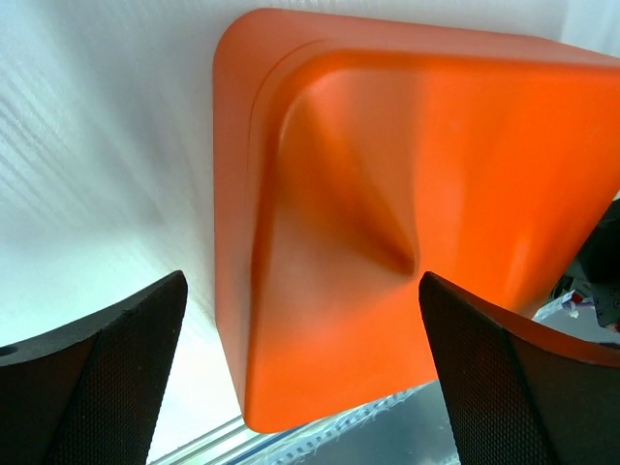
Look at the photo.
estimated depth of pixel (77, 22): 0.116 meters
sensor-to-pixel (53, 269) distance: 0.161 meters
pixel (590, 383) depth (from camera): 0.060 meters
camera range to pixel (190, 362): 0.233 meters
camera depth of pixel (485, 254): 0.163 meters
